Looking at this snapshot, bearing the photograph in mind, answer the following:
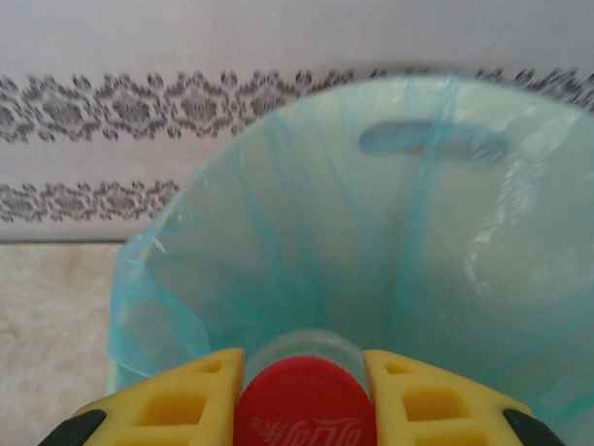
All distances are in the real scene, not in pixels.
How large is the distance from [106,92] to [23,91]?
6.6cm

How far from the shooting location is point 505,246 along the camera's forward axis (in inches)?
9.61

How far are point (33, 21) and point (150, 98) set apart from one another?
0.090 meters

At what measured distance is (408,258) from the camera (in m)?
0.277

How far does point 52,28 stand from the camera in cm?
26.5

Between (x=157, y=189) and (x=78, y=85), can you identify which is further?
(x=157, y=189)

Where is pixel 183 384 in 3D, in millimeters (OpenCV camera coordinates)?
(-22, 31, 72)

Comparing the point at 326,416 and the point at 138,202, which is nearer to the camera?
the point at 326,416

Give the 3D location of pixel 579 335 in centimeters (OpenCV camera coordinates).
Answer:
(16.1, 6.4, 21.5)

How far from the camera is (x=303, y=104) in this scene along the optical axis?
19.2 cm

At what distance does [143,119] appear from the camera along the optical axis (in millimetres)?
337

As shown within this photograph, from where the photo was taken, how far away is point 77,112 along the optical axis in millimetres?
327

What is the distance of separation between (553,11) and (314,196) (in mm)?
214

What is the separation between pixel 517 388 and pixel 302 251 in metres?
0.163

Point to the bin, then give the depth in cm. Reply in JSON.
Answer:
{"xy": [277, 231], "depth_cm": 21.8}

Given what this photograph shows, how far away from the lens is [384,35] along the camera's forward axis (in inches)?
10.90

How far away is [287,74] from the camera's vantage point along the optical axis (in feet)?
0.994

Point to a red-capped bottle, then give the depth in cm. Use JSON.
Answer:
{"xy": [304, 426], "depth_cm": 7.4}

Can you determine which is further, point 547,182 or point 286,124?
point 547,182
